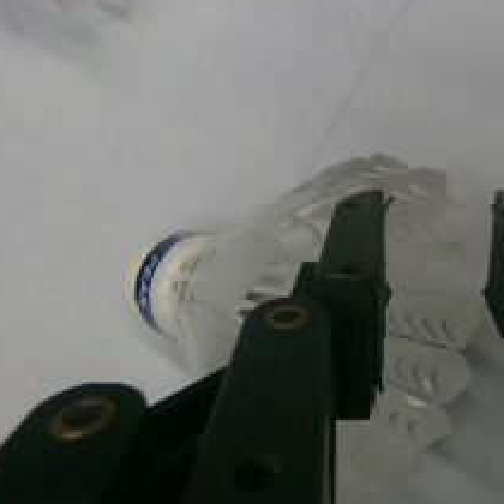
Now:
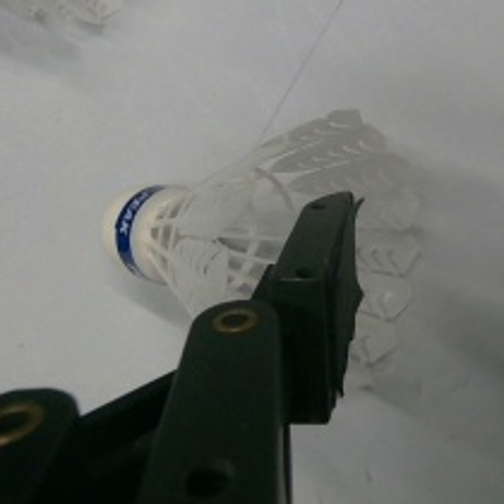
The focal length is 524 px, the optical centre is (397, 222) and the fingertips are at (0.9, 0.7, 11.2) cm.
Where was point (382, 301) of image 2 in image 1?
[436, 379]
